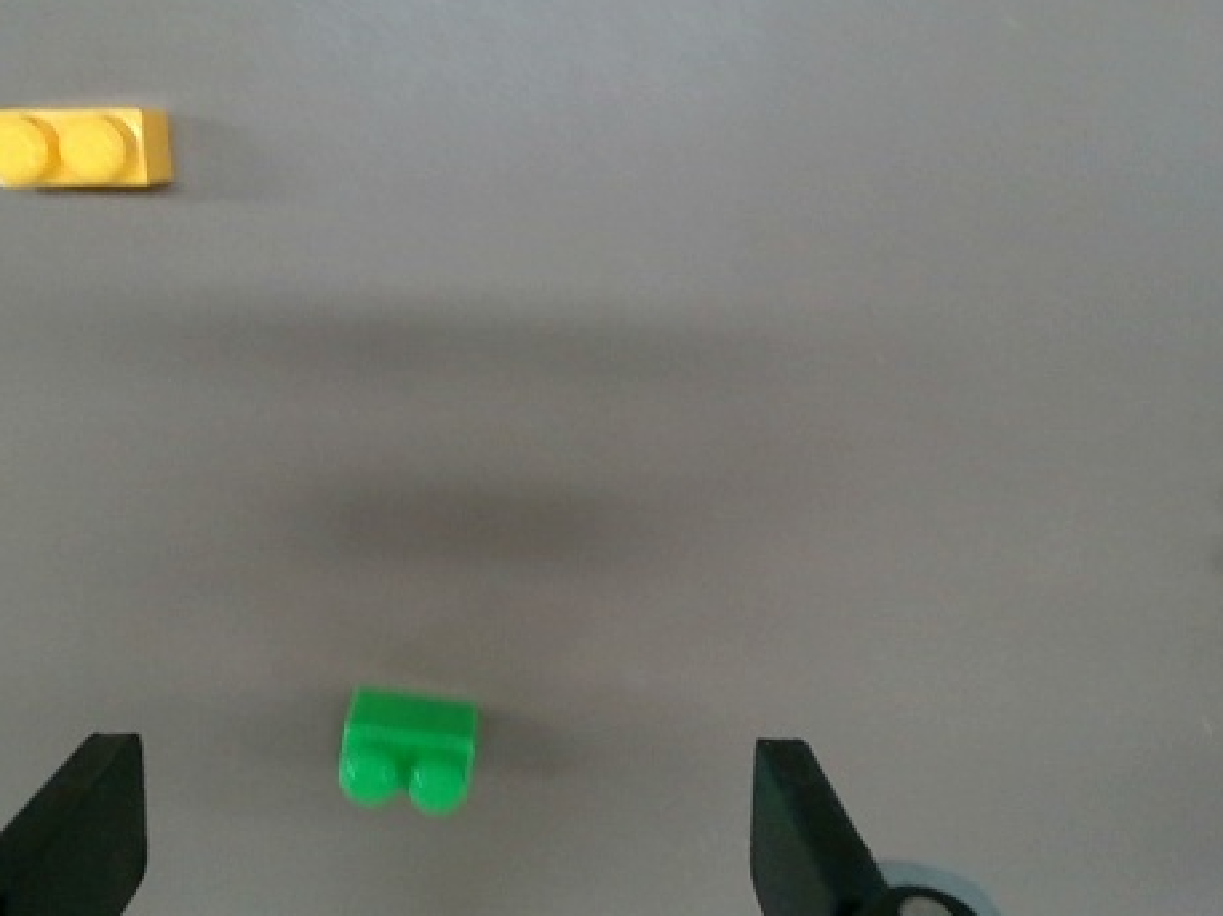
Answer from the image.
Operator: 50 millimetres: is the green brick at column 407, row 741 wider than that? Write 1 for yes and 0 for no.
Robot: 1
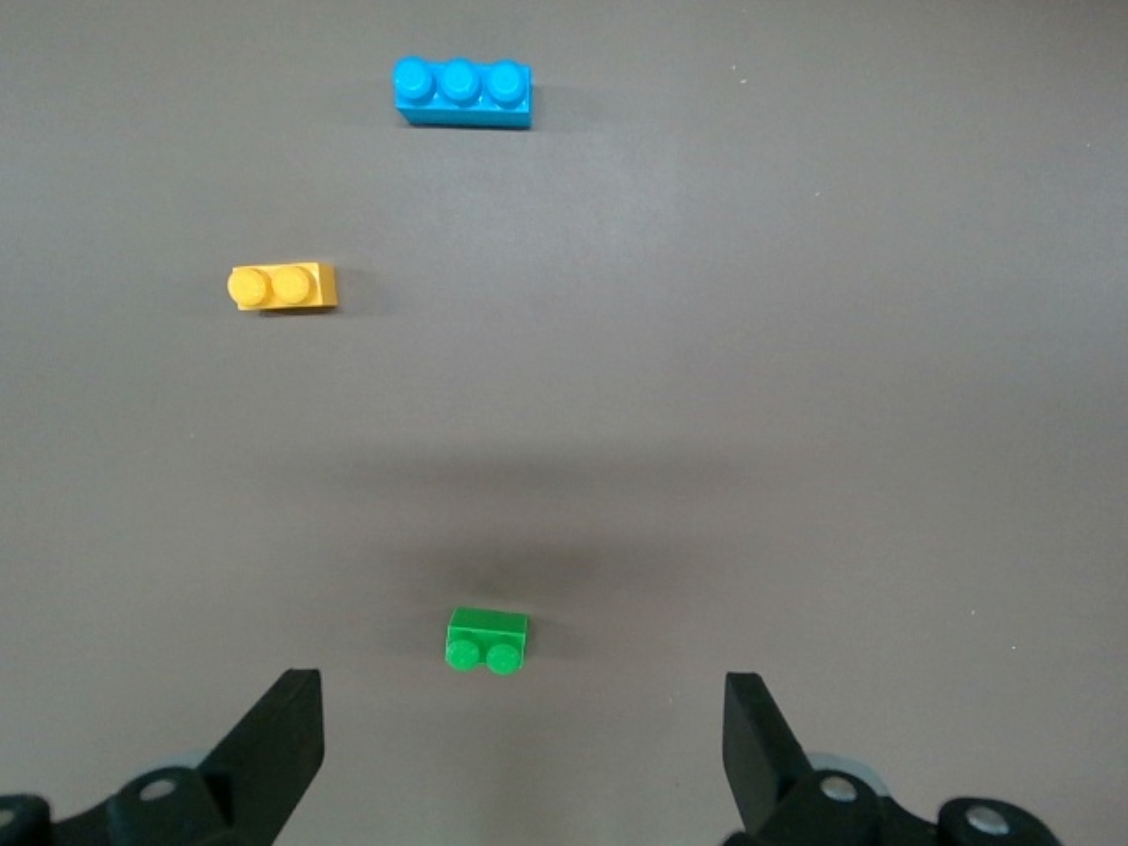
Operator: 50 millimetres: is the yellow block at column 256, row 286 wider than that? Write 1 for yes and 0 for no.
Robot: 0
